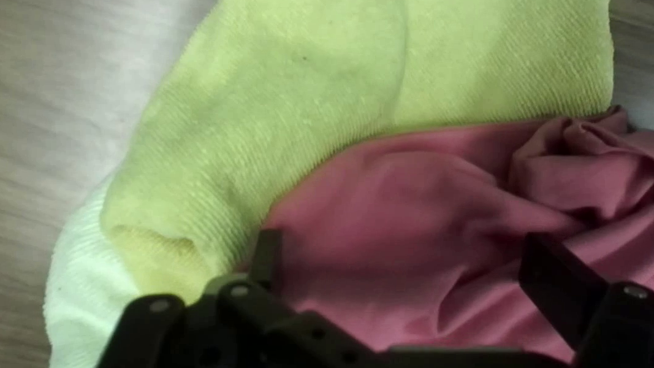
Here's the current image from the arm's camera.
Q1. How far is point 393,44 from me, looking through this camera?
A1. 182 mm

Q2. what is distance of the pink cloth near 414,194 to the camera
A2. 173 mm

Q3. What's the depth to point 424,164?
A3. 176 mm

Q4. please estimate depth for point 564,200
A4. 180 mm

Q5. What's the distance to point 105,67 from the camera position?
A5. 193 mm

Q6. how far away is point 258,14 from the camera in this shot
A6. 171 mm

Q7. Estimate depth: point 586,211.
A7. 182 mm

